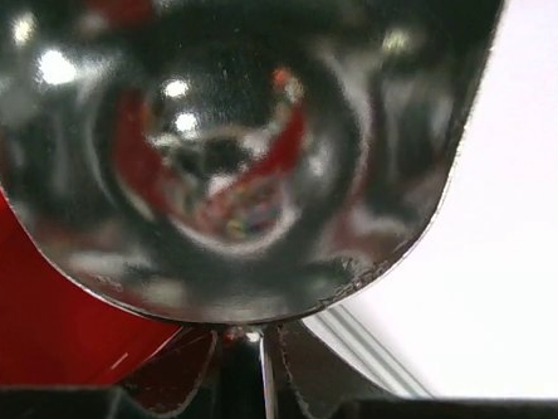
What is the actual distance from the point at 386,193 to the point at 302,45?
0.028 metres

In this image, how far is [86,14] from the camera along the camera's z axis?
0.196ft

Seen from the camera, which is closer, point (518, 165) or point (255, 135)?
point (255, 135)

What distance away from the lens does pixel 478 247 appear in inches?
16.28

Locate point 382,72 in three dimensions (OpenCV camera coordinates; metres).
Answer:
(0.014, -0.019, 0.069)

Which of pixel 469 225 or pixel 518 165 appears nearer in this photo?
pixel 518 165

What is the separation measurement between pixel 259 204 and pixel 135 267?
0.024m

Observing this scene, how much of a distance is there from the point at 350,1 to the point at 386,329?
59.2cm

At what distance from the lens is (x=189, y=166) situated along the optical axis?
0.073m

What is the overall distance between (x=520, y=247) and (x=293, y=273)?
348mm

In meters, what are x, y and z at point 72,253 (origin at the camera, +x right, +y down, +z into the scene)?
(-0.033, 0.007, 0.077)

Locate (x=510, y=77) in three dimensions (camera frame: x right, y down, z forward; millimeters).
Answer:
(142, -81, 308)

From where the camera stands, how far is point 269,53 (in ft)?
0.218

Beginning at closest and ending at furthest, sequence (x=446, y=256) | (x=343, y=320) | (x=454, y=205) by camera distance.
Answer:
(x=454, y=205) → (x=446, y=256) → (x=343, y=320)

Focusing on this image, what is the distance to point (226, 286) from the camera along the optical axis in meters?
0.084

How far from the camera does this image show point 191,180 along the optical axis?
7.4 cm

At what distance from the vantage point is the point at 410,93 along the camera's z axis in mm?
72

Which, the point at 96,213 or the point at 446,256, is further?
the point at 446,256

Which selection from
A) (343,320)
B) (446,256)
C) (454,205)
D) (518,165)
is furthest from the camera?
(343,320)

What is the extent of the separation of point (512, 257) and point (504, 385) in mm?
180

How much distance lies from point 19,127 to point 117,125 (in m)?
0.013

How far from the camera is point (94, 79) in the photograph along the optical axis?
65mm

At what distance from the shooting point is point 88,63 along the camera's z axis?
0.063 metres
